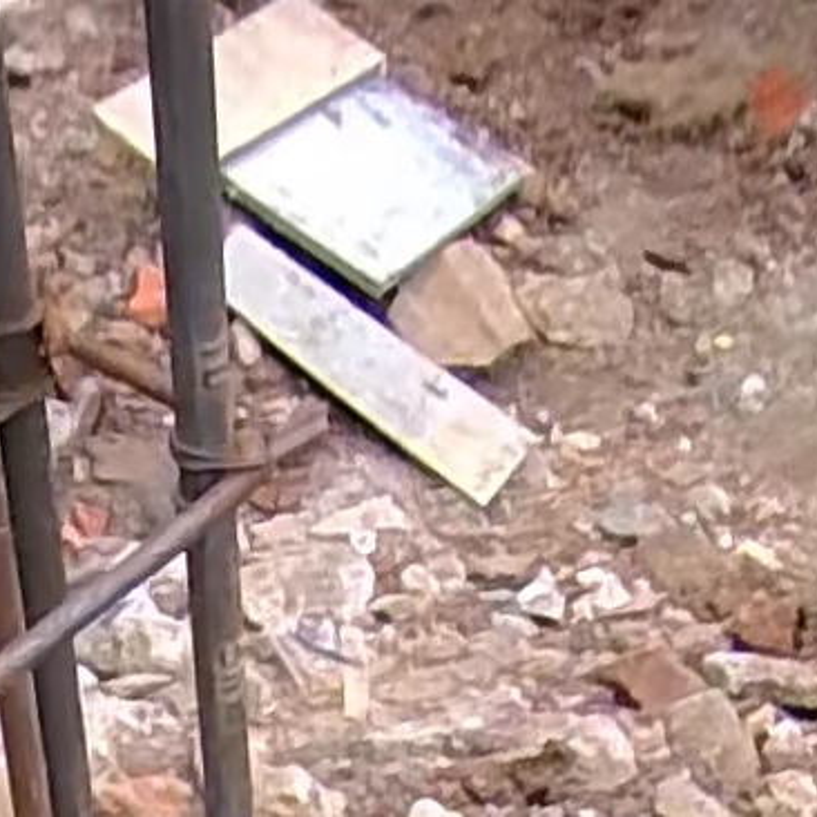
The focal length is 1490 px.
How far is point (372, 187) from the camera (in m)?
1.285
